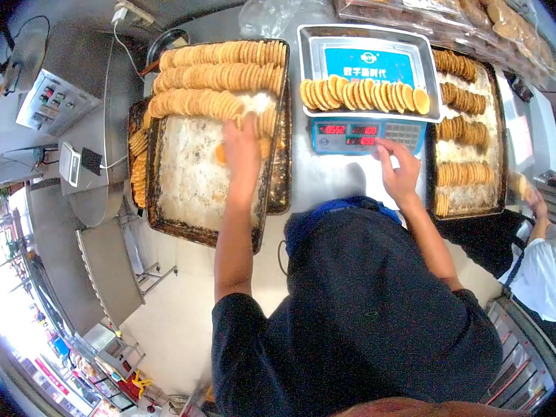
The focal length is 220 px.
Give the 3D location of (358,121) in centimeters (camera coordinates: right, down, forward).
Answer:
(21.1, -22.7, 50.3)

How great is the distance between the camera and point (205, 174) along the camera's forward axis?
60.4 centimetres

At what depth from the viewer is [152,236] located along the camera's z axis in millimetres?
1815

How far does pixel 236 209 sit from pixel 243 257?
0.106m

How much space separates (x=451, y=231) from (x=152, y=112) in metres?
1.146

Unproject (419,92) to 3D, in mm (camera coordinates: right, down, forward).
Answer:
(369, -303, 409)

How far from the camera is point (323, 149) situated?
1.905ft

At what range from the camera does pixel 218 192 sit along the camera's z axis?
612 mm

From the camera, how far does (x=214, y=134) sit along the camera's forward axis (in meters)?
0.571

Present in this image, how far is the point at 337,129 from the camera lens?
531 mm

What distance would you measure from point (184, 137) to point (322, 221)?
1.546 ft

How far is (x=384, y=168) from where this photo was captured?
366 millimetres

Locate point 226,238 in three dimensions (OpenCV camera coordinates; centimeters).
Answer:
(-11.0, 6.5, 45.3)

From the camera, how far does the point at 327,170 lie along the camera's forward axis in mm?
628

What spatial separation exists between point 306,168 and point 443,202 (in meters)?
0.466

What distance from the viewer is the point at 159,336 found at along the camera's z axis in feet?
7.067

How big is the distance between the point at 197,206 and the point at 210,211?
0.047 meters
